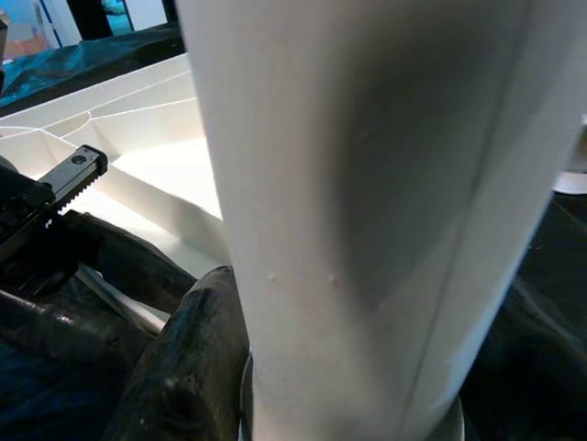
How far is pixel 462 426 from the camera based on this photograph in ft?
0.200

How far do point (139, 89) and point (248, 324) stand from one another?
0.332 m

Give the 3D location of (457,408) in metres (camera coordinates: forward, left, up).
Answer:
(0.063, -0.028, -0.033)

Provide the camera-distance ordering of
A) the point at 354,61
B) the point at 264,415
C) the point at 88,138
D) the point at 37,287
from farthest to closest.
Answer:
1. the point at 88,138
2. the point at 37,287
3. the point at 264,415
4. the point at 354,61

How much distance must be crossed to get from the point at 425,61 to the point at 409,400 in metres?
0.051

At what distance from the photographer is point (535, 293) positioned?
6.3 cm

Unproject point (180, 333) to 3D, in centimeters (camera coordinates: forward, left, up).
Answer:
(6.0, 1.9, -1.9)

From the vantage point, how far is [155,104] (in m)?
0.331

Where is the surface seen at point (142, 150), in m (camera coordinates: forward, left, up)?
(0.310, 0.128, 0.055)

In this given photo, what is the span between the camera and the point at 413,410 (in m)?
0.060

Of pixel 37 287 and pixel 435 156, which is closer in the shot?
pixel 435 156

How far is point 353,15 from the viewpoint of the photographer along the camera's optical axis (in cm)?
4.4

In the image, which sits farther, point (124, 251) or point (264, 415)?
point (124, 251)

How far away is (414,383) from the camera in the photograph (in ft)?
0.191

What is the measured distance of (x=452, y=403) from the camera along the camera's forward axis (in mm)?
63

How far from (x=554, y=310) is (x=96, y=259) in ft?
0.520

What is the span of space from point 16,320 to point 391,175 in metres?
0.128

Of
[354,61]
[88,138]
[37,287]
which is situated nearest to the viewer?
[354,61]

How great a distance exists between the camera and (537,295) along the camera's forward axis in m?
0.063

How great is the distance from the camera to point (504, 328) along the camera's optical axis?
61mm

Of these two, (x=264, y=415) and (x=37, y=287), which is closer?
(x=264, y=415)

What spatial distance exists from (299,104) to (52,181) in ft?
0.478
